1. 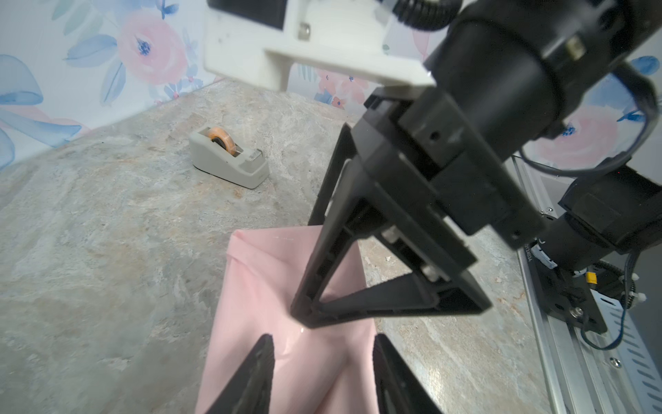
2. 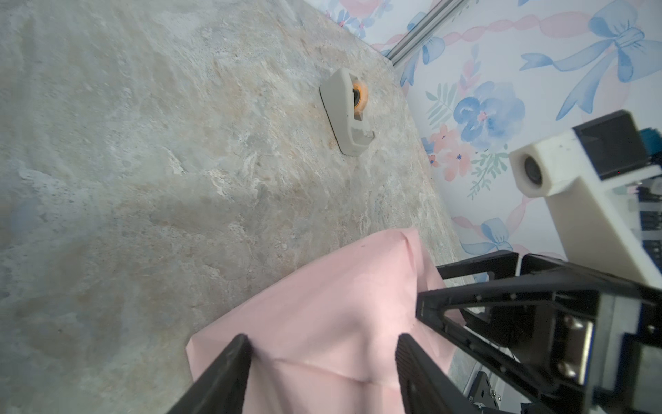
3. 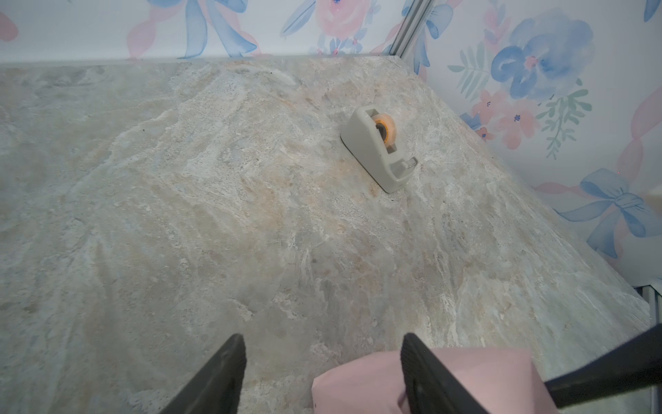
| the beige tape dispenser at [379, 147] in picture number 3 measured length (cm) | 12.0 |
